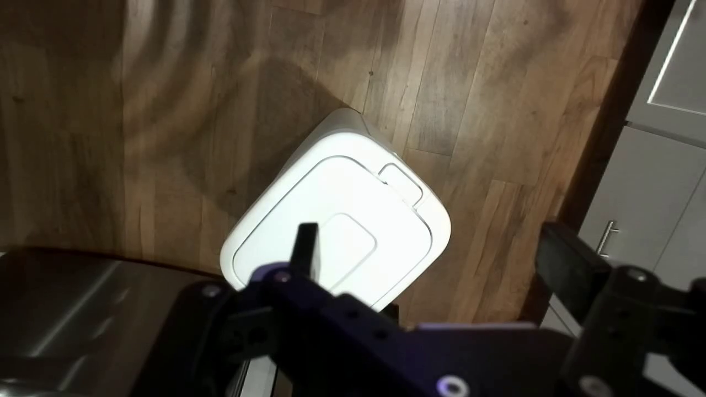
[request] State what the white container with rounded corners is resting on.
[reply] The white container is resting on the floor.
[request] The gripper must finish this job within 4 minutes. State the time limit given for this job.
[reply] 4 minutes
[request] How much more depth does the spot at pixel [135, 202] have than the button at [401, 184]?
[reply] 60.0 cm
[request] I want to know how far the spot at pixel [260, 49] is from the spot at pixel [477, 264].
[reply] 98.3 cm
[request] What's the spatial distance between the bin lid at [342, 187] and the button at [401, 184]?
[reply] 10.2 cm
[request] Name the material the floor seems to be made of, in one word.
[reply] Wood
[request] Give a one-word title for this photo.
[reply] Kitchen
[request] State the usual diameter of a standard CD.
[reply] About 12 centimetres
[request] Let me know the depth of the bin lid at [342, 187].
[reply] 68.9 cm
